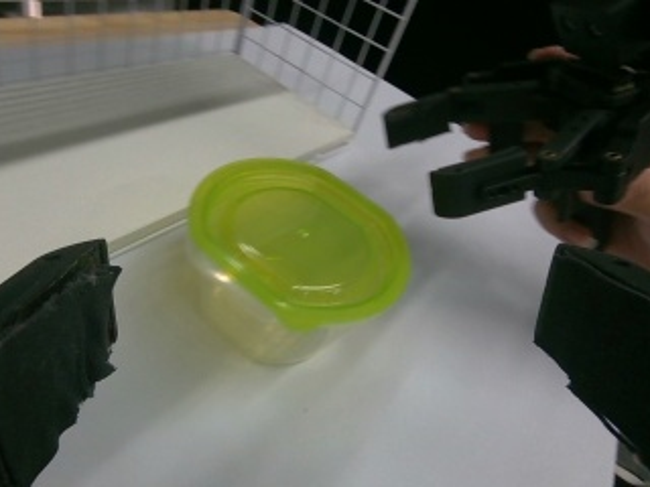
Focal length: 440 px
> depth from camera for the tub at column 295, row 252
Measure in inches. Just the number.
7.8
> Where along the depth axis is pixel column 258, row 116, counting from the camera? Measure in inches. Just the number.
14.3
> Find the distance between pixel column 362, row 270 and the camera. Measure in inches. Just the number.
8.0
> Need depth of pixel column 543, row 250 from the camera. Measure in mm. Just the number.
399
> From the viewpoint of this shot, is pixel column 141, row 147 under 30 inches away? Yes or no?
yes
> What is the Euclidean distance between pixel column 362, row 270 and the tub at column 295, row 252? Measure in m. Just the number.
0.032
